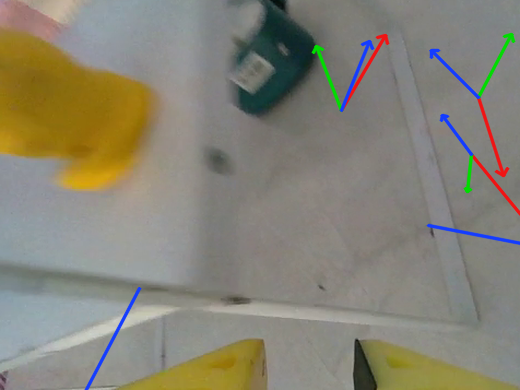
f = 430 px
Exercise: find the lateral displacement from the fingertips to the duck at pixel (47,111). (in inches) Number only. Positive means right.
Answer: -2.8
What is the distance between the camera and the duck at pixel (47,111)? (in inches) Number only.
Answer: 4.6
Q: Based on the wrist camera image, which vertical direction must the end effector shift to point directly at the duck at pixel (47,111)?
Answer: up
